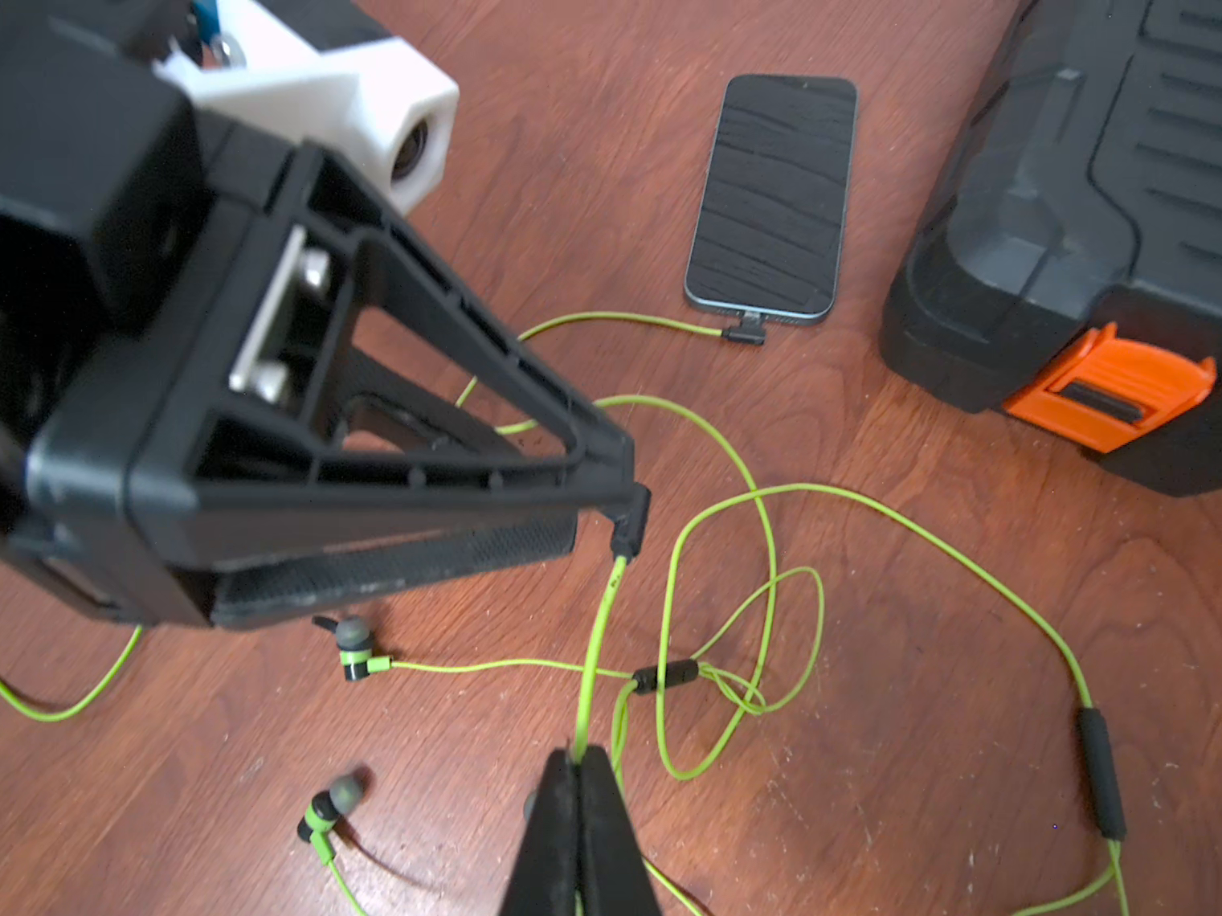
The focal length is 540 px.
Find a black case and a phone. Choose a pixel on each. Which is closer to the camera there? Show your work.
Black case: at (1171, 166), depth ≈ 17.4 cm
Phone: at (772, 192), depth ≈ 27.4 cm
Compare the depths: 17.4 < 27.4
Closer: black case
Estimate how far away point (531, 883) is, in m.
0.066
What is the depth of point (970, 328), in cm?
18.9
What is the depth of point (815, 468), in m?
0.230
